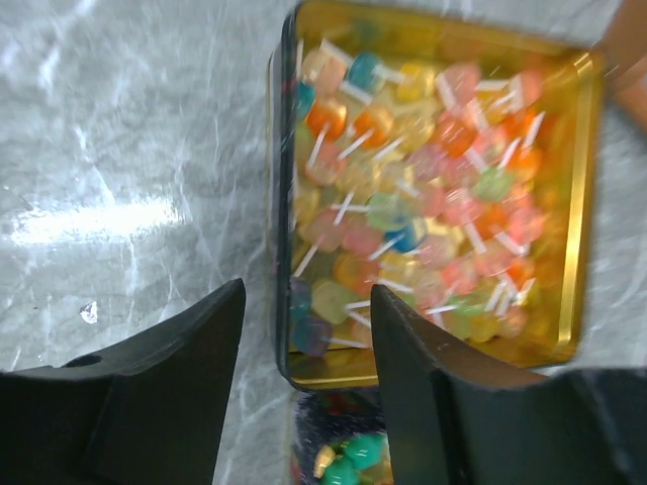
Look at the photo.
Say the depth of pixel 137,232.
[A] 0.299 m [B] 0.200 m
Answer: [B] 0.200 m
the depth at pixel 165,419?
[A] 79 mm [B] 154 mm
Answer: [A] 79 mm
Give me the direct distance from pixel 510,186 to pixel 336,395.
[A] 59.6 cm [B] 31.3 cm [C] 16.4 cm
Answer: [C] 16.4 cm
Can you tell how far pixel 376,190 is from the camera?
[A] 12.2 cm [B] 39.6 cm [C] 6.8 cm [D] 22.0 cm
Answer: [D] 22.0 cm
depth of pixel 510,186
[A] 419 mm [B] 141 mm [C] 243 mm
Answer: [C] 243 mm
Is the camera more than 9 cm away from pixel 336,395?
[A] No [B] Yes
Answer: [B] Yes
